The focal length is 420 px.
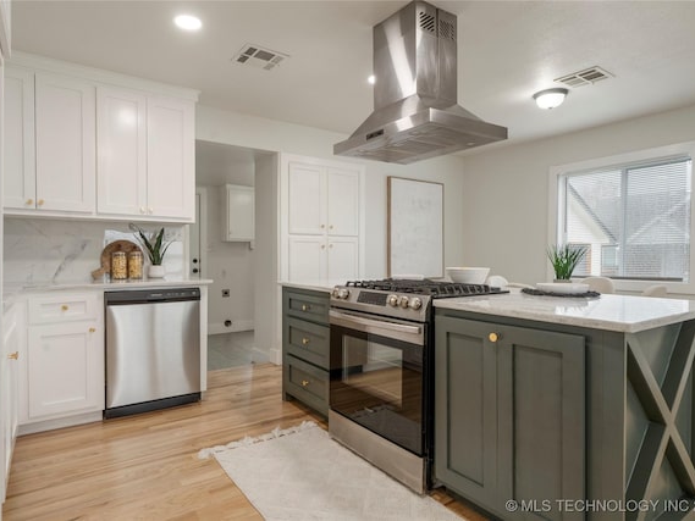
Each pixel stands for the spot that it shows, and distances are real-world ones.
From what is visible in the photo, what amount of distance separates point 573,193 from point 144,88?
14.4 feet

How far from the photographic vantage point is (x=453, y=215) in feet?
19.0

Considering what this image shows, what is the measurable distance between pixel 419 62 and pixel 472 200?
12.2 feet

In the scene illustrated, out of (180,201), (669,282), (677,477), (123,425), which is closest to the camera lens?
(677,477)

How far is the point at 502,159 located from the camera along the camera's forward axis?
5.36m

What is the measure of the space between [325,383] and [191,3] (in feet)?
7.69

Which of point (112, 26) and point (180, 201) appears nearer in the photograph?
point (112, 26)

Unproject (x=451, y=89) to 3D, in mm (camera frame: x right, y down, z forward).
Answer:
(601, -993, 2464)

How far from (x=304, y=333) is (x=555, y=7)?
8.06ft

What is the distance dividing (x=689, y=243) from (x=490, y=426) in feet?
11.1

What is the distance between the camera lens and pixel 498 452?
5.46 feet

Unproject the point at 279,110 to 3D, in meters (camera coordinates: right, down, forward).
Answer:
(-0.64, -1.39, 3.90)

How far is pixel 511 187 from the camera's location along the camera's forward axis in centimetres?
526

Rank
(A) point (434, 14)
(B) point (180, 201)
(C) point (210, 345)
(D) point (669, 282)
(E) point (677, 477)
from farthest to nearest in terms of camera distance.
(C) point (210, 345), (D) point (669, 282), (B) point (180, 201), (A) point (434, 14), (E) point (677, 477)

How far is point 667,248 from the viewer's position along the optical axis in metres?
4.01

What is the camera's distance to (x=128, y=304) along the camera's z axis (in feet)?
9.39

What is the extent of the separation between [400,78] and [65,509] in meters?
2.70

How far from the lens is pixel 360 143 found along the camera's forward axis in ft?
8.38

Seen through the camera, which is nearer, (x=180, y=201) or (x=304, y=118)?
(x=180, y=201)

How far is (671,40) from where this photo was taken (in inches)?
105

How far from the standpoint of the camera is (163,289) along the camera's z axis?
9.82 feet

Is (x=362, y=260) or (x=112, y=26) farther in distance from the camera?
(x=362, y=260)

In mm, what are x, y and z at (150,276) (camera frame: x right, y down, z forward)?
(-1592, 129, 3371)
